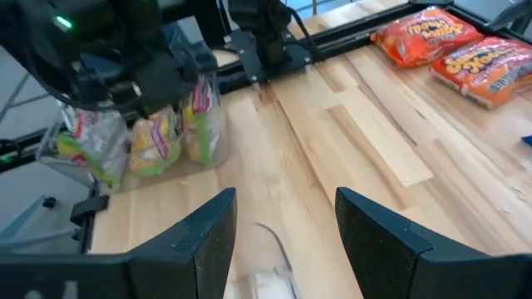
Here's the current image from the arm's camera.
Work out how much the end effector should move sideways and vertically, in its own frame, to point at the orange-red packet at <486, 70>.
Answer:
right 30.8 cm, up 3.0 cm
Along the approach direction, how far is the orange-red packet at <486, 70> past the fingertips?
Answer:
approximately 30.4 cm
